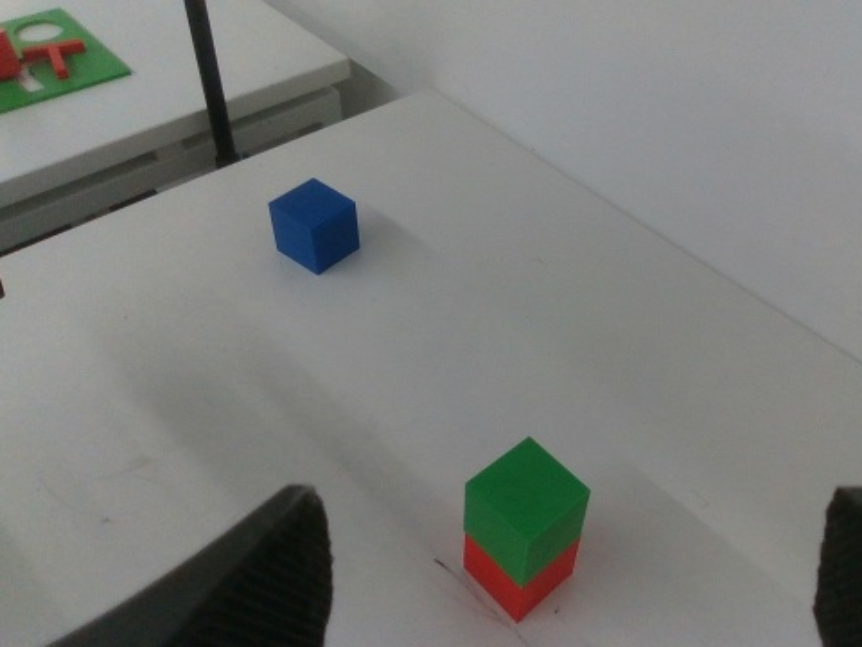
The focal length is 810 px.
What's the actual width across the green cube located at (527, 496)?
6.7 cm.
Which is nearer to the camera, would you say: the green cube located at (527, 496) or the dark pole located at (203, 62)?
The green cube.
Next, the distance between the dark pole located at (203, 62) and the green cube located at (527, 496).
58.8 cm.
